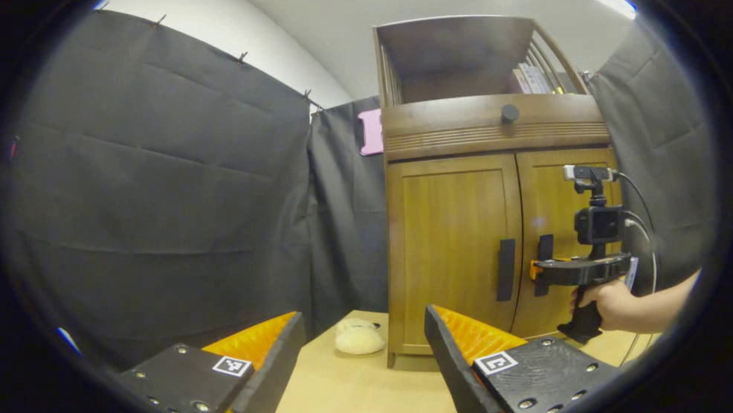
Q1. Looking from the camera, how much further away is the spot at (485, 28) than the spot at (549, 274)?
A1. 160 mm.

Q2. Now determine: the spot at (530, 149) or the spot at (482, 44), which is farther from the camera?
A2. The spot at (482, 44).

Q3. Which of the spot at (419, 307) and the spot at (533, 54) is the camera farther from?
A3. The spot at (533, 54).

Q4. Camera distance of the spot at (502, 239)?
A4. 427 mm.

